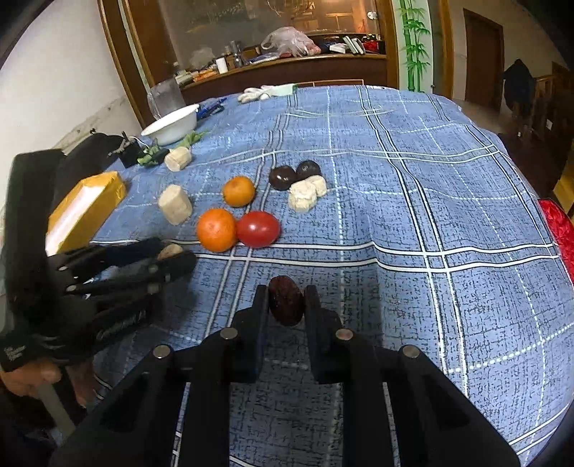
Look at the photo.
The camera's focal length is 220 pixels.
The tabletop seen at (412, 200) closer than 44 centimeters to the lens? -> Yes
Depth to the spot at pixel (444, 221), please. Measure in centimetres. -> Approximately 15.4 centimeters
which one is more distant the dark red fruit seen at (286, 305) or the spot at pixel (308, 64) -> The spot at pixel (308, 64)
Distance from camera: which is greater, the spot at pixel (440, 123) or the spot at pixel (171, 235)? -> The spot at pixel (440, 123)
